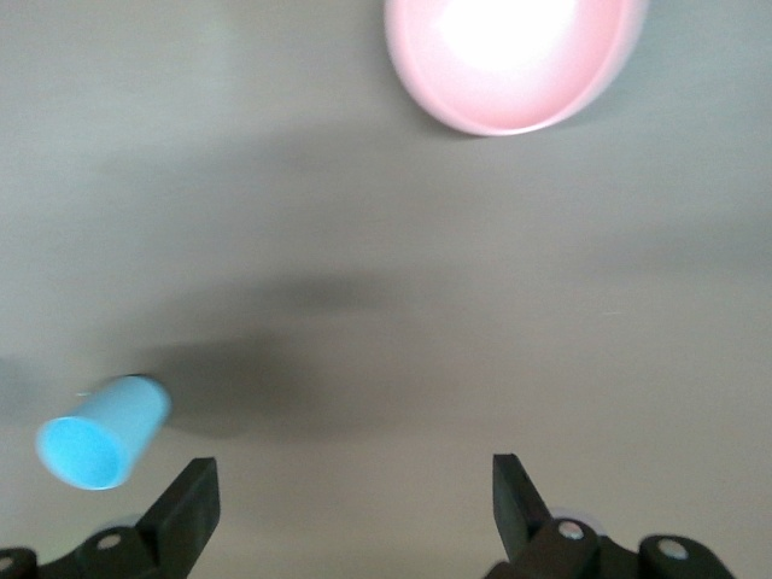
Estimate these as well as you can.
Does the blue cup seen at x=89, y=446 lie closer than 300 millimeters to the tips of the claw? no
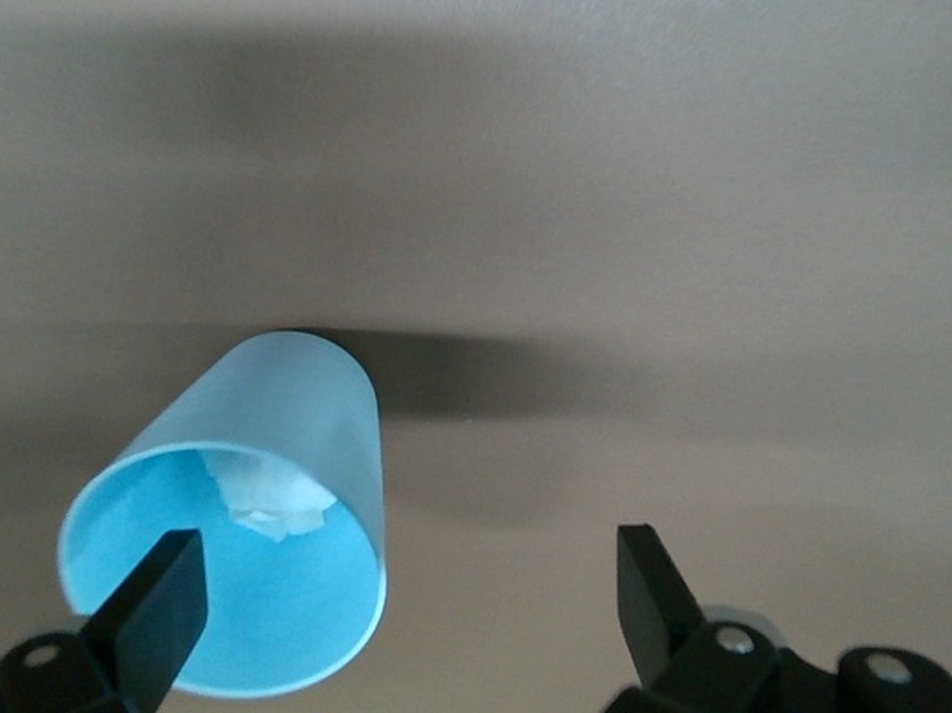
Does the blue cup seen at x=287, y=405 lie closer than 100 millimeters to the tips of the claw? yes
